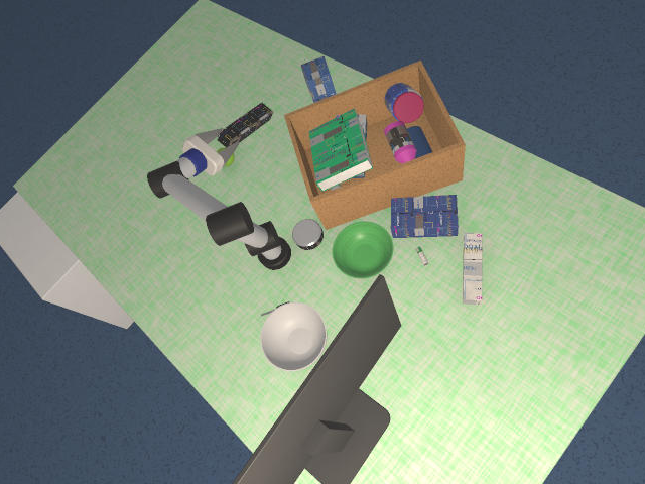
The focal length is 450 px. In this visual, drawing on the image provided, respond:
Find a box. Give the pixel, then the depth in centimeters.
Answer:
[245, 125], 130.5 centimeters

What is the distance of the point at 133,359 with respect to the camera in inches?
89.28

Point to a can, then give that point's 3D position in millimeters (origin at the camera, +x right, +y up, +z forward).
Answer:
(307,234), at (-41, 21, 1251)

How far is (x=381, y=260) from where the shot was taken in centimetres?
119.7

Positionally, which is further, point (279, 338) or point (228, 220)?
point (279, 338)

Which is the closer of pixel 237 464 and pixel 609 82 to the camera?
pixel 237 464

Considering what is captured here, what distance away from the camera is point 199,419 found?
2067 millimetres

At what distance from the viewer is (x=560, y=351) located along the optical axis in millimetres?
1022

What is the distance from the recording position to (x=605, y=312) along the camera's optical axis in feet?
3.387

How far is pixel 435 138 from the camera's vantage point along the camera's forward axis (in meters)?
1.309

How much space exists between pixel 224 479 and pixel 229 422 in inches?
39.58

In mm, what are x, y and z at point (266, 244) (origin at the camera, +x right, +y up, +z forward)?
(-144, -6, 1151)

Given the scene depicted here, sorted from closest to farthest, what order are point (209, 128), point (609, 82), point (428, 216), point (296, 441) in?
1. point (296, 441)
2. point (428, 216)
3. point (209, 128)
4. point (609, 82)

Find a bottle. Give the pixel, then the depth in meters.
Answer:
(400, 142), 1.165 meters

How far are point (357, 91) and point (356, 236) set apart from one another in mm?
401

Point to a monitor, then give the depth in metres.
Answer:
[330,402], 0.830 metres

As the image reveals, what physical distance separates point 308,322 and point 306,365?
0.386 ft

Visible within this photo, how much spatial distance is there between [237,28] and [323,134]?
2.535ft

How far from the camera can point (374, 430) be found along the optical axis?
1.040 meters

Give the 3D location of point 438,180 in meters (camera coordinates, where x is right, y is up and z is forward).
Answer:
(0.311, 0.164, 1.209)

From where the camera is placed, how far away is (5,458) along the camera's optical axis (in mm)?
2223
